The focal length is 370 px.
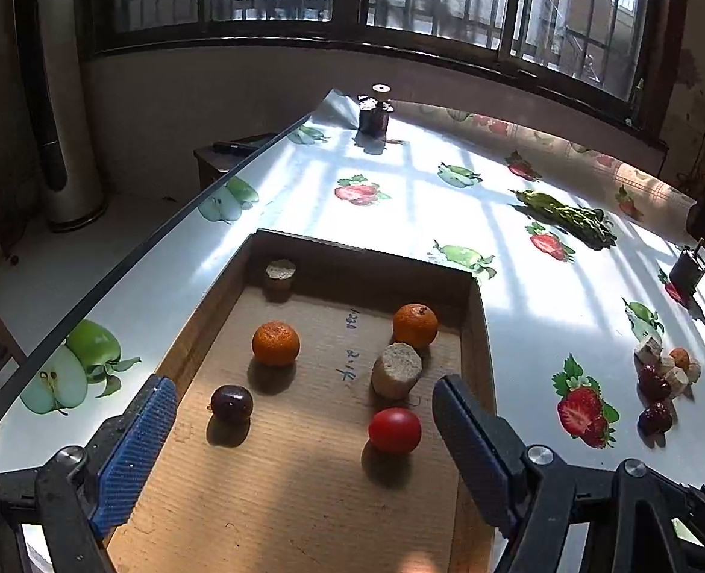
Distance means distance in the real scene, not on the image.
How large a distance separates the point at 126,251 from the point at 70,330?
1.468 metres

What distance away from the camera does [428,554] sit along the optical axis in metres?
0.172

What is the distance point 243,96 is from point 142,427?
4.975 feet

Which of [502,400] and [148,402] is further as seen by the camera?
[502,400]

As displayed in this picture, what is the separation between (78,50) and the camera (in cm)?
117.0

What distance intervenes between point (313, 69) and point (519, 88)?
0.757 meters

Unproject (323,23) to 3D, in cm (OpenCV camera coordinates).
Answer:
(-8.3, -104.3, 120.0)

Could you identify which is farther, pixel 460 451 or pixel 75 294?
pixel 75 294

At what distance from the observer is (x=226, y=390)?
21.6 cm

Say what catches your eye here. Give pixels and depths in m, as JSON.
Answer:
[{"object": "dark plum", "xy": [232, 404], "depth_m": 0.210}, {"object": "red tomato", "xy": [394, 429], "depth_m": 0.209}, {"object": "shallow cardboard tray", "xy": [479, 353], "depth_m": 0.263}]

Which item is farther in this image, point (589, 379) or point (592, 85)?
point (592, 85)

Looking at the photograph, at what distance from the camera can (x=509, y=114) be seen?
1155 mm

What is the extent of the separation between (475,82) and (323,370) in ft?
4.075

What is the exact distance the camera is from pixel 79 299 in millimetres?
1200

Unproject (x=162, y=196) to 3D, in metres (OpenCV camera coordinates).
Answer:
(-0.984, -0.471, 1.714)

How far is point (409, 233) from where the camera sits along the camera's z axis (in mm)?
419

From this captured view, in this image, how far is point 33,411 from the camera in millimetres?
174

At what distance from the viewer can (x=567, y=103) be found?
1.069 m
